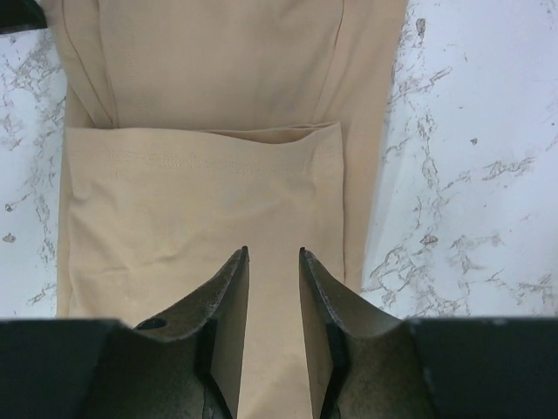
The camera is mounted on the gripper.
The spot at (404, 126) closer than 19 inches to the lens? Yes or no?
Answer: yes
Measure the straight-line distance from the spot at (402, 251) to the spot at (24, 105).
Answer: 12.8 inches
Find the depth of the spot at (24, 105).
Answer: 10.9 inches
